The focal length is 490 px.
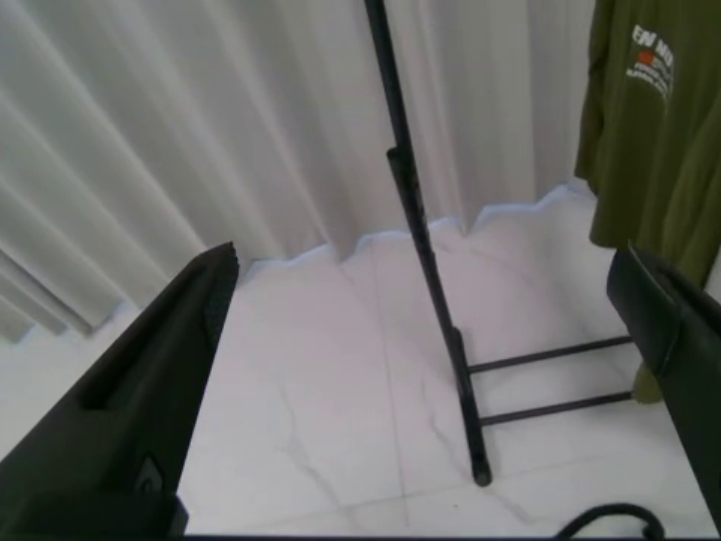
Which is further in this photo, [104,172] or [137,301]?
[137,301]

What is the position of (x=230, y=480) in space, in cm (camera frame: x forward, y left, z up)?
(122.3, 32.1, -52.3)

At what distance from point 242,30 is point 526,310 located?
3.256 ft

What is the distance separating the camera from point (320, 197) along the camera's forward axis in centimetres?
145.7

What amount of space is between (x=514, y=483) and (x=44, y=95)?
138.8 centimetres

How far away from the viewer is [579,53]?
118.7 cm

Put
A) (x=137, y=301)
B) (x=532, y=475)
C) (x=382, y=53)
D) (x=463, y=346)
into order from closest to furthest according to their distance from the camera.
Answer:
(x=382, y=53), (x=532, y=475), (x=463, y=346), (x=137, y=301)

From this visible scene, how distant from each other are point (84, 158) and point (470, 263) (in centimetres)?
109.2

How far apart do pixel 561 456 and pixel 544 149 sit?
851 mm

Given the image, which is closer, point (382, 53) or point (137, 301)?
point (382, 53)

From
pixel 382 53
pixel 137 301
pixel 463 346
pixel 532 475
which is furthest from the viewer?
pixel 137 301

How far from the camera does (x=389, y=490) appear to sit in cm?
109.8

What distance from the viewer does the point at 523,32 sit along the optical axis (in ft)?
3.74

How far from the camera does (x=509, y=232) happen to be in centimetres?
148.3

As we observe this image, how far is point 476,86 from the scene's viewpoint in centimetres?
122.8

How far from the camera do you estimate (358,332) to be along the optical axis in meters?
1.40

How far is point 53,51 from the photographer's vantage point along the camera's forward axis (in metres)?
1.09

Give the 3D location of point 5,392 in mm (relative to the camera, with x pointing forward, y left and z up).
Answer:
(1599, 1135, -393)

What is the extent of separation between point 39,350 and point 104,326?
23.7cm

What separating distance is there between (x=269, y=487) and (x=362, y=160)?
35.61 inches

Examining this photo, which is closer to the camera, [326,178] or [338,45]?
[338,45]

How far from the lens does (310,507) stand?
3.690 feet

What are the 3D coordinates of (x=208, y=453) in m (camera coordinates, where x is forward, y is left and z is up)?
(1.288, 0.396, -0.478)
